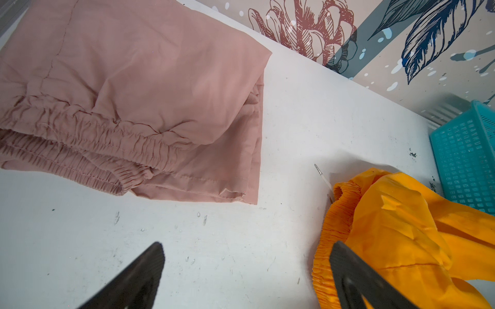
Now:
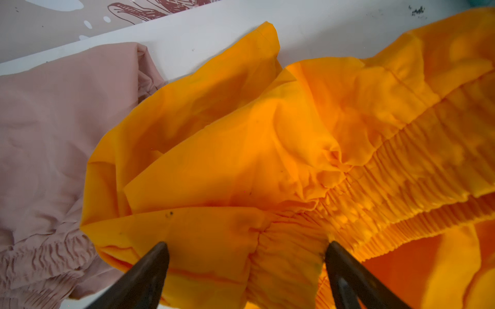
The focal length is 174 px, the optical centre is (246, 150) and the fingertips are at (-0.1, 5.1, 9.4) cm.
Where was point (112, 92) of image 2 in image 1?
[242, 72]
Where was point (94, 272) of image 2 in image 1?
[158, 182]
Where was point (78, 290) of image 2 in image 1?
[137, 188]
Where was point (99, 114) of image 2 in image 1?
[229, 76]
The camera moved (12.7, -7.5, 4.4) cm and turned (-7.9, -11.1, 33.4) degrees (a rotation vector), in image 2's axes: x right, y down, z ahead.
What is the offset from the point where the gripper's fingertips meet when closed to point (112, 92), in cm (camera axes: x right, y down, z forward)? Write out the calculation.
Same point in image 1: (242, 72)
Lens distortion: small
With the camera's turn undone = (242, 72) rotated by (7.9, 11.1, -33.4) degrees = (223, 50)
Parallax in x = 223 - 112 = 111 px
Pixels from centre = 223 - 246 = -23 px
Depth = (focal length · move right - pixels from centre · move ahead) / parallax = (174 · 12.7 - (-23) · 4.4) / 111 = (2209.8 - (-101.2)) / 111 = 2311 / 111 = 20.8 cm
Right of the camera ≈ -16.0 cm
Down from the camera ≈ -6.5 cm
From the fingertips = (right, down, depth) - fingertips = (-16.0, -6.5, 20.8) - (-0.1, 5.1, 9.4) = (-15.9, -11.6, 11.4) cm
Would closing now pinch that exact spot? no
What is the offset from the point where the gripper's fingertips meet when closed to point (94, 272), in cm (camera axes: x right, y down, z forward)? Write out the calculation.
Same point in image 1: (158, 182)
Lens distortion: small
With the camera's turn undone = (158, 182) rotated by (7.9, 11.1, -33.4) degrees = (219, 188)
Parallax in x = 219 - 94 = 125 px
Pixels from centre = 219 - 246 = -27 px
Depth = (focal length · move right - pixels from centre · move ahead) / parallax = (174 · 12.7 - (-27) · 4.4) / 125 = (2209.8 - (-118.8)) / 125 = 2328.6 / 125 = 18.6 cm
Right of the camera ≈ -16.3 cm
Down from the camera ≈ 12.2 cm
From the fingertips = (right, down, depth) - fingertips = (-16.3, 12.2, 18.6) - (-0.1, 5.1, 9.4) = (-16.2, 7.1, 9.2) cm
Would closing now pinch that exact spot? no
